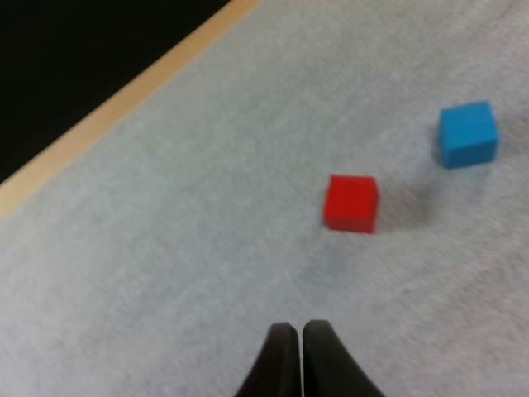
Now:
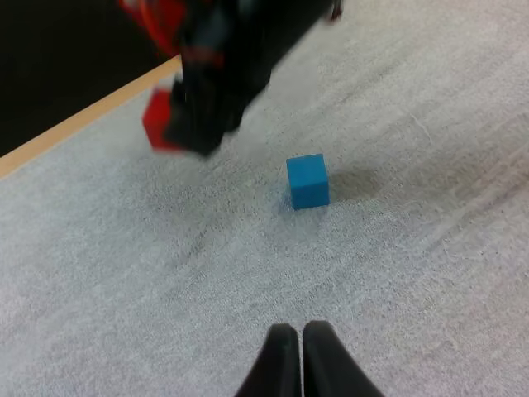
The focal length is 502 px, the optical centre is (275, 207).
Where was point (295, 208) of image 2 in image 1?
[447, 168]
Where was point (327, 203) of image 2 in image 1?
[491, 160]
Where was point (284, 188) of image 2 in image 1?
[432, 142]
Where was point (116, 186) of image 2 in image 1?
[229, 142]
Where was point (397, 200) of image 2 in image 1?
out of view
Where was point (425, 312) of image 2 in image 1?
out of view
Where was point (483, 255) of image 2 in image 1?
out of view
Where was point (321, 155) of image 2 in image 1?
[486, 103]
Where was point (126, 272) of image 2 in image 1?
[253, 247]
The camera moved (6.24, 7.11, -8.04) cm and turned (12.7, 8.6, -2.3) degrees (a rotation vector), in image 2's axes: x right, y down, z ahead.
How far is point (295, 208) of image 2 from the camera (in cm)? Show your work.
Same point in image 1: (447, 168)
Lens distortion: small
Corrected for the turn = (447, 168) rotated by (-12.7, -8.6, 2.3) degrees = (366, 285)
Parallax in y = 285 - 208 = 77 px
Pixels from centre = 285 - 207 = 78 px
Depth = (focal length * move down - pixels from centre * move ahead) / parallax = (502 * 7.11 - 78 * (-8.04)) / 77 = (3569.22 - (-627.12)) / 77 = 4196.34 / 77 = 54.5 cm
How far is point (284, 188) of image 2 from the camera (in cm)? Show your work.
Same point in image 1: (432, 142)
Lens distortion: small
Corrected for the turn = (432, 142) rotated by (-12.7, -8.6, 2.3) degrees = (352, 259)
Parallax in y = 259 - 188 = 71 px
Pixels from centre = 259 - 207 = 52 px
Depth = (focal length * move down - pixels from centre * move ahead) / parallax = (502 * 7.11 - 52 * (-8.04)) / 71 = (3569.22 - (-418.08)) / 71 = 3987.3 / 71 = 56.2 cm
